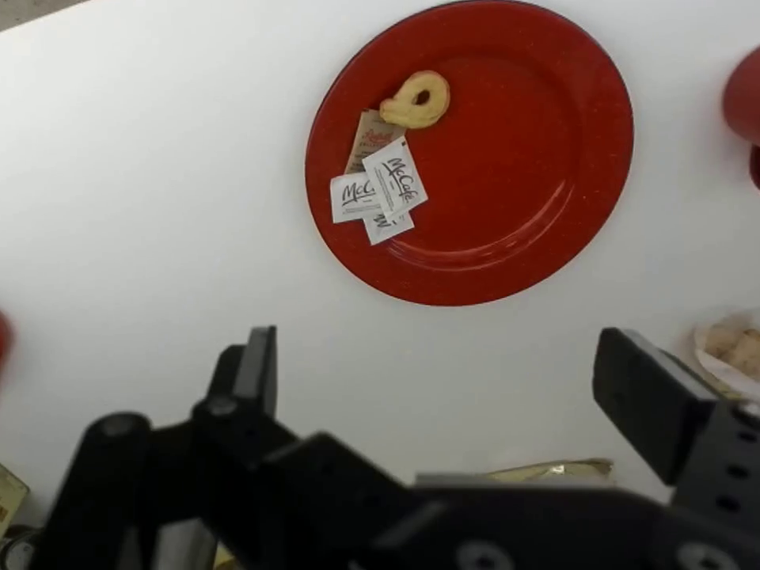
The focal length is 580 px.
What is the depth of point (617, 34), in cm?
43.4
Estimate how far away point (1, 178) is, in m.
0.51
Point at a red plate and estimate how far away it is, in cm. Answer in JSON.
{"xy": [525, 151], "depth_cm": 48.2}
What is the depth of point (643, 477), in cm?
67.5
